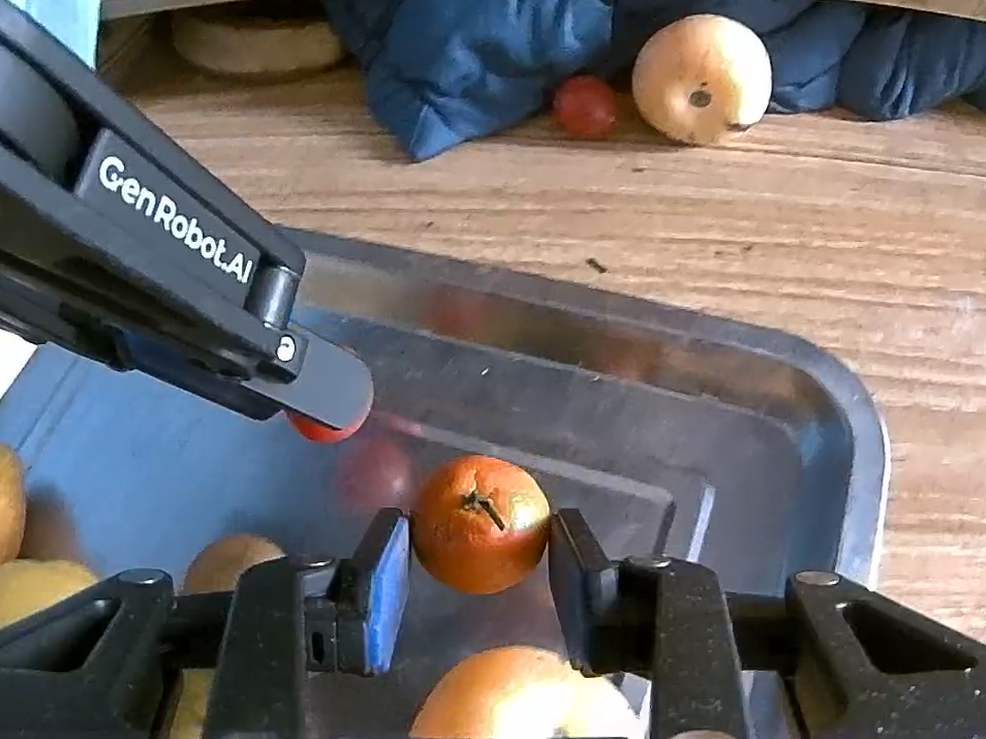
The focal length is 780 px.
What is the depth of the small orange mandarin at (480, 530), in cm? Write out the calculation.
True size ≈ 2.6 cm
Edges: (480, 455), (480, 594)
Size in pixels = 594 − 455 = 139 px
Depth = focal length × true size / size in pixels = 780 × 2.6 / 139 = 14.6 cm
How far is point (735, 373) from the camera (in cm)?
20.9
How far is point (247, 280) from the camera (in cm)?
12.2
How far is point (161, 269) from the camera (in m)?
0.101
